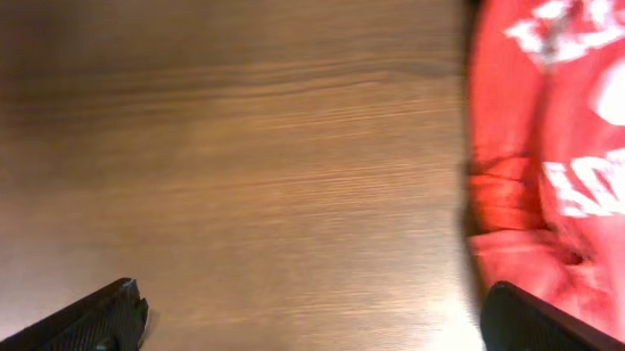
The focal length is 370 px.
Operator: How far does the spot located at column 572, row 131 sit from the gripper fingertips?
Robot: 0.244 m
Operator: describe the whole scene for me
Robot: A brown wood-grain surface fills most of the view, with a crumpled red item with white markings on the right side. Dark gripper tips poke in at the bottom left and bottom right corners. The image is fairly blurry, and there's a bright patch of light near the bottom right.
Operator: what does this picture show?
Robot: A blurry close view of a brown wooden surface with a wrinkled red and white item along the right edge and dark gripper tips in the lower corners.
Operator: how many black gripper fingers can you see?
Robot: Two
